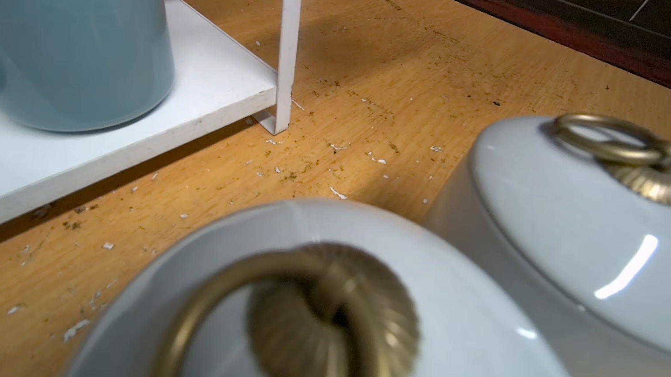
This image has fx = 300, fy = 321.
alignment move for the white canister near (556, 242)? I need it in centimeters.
right by 5.8 centimeters / up by 4.3 centimeters
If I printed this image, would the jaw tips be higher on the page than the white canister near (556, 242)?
no
